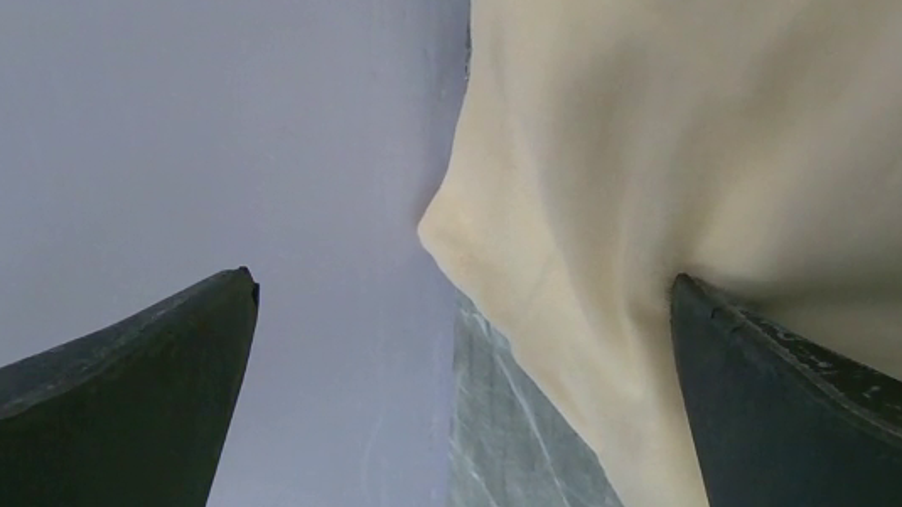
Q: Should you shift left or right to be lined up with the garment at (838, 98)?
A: right
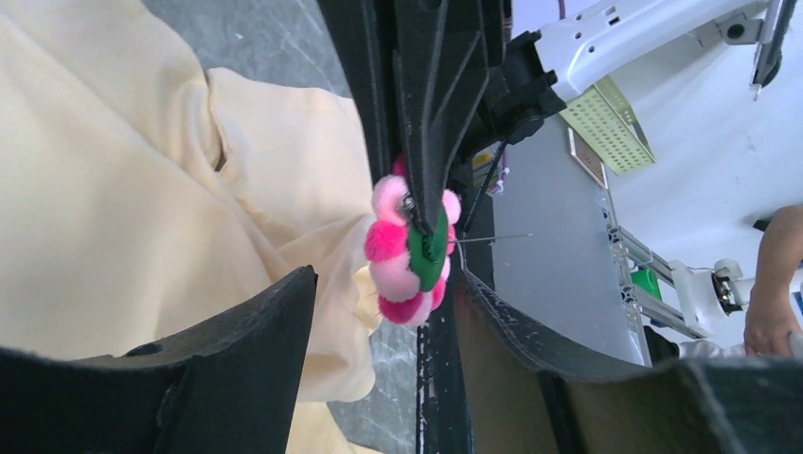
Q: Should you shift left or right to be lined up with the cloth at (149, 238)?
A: left
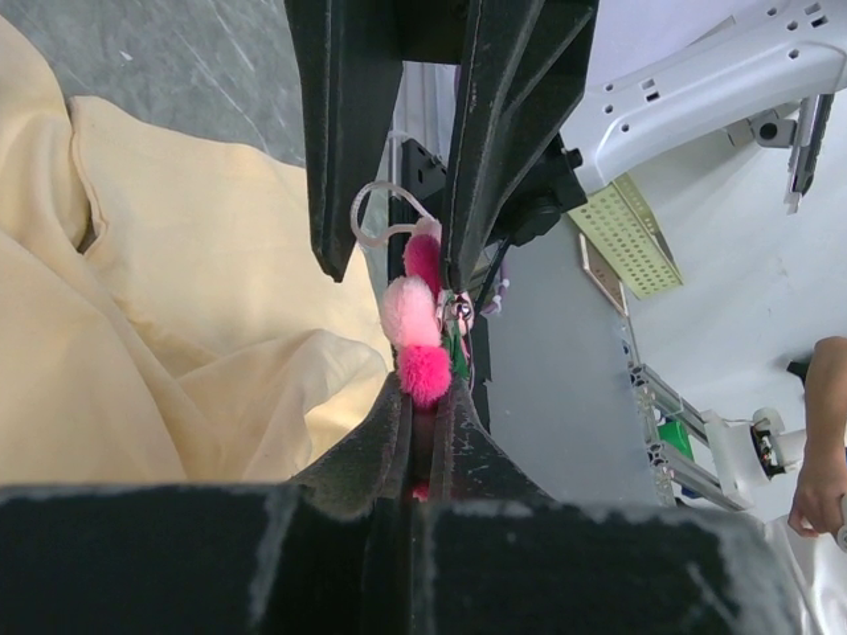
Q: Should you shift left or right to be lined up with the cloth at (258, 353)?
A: left
